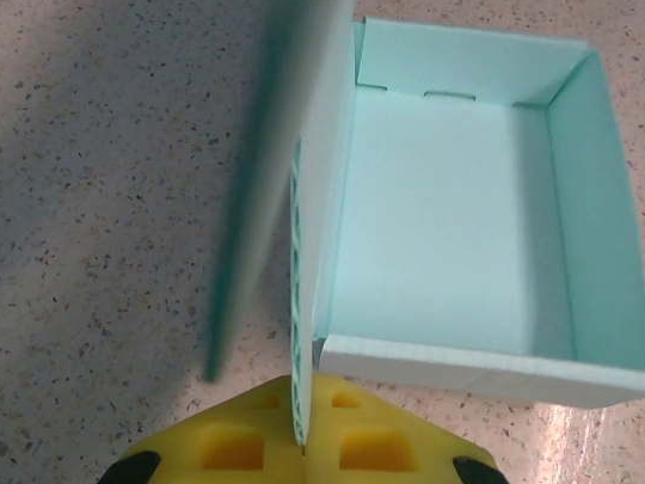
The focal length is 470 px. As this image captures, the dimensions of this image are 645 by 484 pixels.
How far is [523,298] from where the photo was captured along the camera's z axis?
7.96 inches

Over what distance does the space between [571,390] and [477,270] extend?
66 millimetres

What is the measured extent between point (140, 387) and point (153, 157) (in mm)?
106

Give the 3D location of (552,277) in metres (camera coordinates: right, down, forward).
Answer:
(0.100, 0.016, 0.206)

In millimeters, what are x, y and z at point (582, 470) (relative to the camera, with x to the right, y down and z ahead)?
(101, 89, 185)

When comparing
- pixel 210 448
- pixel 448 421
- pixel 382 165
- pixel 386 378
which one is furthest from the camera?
pixel 382 165

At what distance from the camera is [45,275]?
0.194 metres

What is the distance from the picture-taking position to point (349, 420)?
7.4 cm

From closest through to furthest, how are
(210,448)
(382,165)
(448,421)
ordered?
(210,448) < (448,421) < (382,165)

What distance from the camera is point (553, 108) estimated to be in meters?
0.232

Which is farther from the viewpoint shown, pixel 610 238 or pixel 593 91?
pixel 593 91

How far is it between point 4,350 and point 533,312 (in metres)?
0.219

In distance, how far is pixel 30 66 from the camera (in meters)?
0.231

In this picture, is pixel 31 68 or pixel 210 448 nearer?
pixel 210 448

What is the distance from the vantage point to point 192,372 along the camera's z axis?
0.608 feet

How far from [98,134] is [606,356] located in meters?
0.237

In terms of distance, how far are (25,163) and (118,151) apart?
4.4cm

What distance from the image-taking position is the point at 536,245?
0.211 m

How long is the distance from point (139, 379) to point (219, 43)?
0.575 ft

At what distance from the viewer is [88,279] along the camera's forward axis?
0.639 ft

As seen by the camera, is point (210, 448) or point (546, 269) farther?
point (546, 269)

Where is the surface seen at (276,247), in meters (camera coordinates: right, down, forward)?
(-0.021, 0.003, 0.207)

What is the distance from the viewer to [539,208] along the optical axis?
0.716 feet
